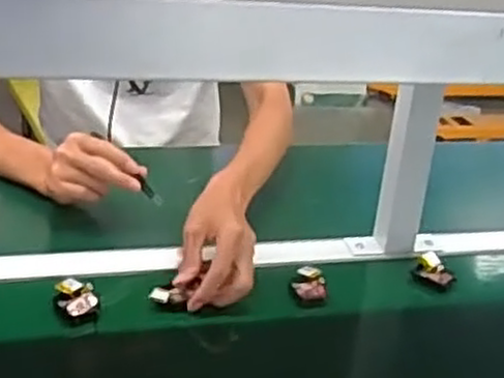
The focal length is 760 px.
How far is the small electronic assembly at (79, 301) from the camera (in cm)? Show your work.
Opposite edges: (52, 301), (99, 301)
Real size ≈ 4.8 cm
Size in the image = 99 − 52 = 47 px
Distance from the camera = focal length × real size ÷ size in the image = 760 × 4.8 ÷ 47 = 77.6 cm
